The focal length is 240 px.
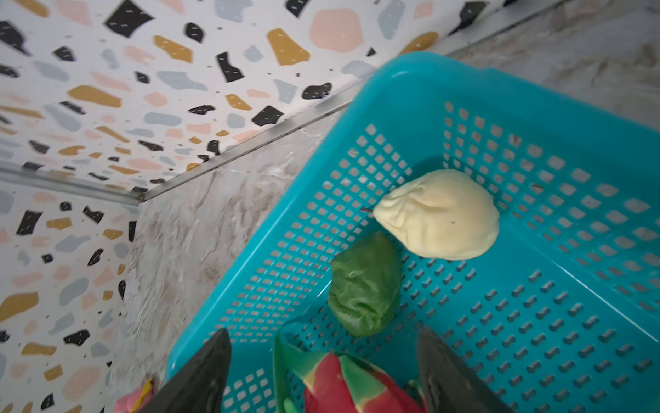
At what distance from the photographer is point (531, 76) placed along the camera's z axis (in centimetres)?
20.9

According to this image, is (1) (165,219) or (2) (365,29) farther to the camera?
(1) (165,219)

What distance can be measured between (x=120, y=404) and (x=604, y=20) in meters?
0.759

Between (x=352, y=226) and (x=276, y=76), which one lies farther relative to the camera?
(x=276, y=76)

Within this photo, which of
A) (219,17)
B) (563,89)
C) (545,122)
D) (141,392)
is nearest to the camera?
(545,122)

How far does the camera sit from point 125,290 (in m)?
0.567

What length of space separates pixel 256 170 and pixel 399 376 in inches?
12.60

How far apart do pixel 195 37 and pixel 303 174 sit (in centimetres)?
22.1

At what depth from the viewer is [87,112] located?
36.0 cm

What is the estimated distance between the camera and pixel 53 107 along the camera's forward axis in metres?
0.345

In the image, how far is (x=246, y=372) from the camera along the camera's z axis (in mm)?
269

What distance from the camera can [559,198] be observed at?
0.138m

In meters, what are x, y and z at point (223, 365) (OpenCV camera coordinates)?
(-0.040, 0.055, 0.088)

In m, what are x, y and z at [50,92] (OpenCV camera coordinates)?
(-0.394, -0.150, 0.321)

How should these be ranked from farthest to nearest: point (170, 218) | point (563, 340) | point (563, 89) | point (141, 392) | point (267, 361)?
point (170, 218), point (141, 392), point (267, 361), point (563, 89), point (563, 340)

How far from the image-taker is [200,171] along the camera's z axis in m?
0.506

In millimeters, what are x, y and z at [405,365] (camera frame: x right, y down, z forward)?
(66, 130, 211)

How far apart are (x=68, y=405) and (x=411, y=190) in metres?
0.831

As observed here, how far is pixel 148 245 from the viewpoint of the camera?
547 millimetres

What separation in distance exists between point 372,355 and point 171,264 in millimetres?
438

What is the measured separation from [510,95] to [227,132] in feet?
1.399

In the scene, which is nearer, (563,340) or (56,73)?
(563,340)

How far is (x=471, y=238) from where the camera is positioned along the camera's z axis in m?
0.161
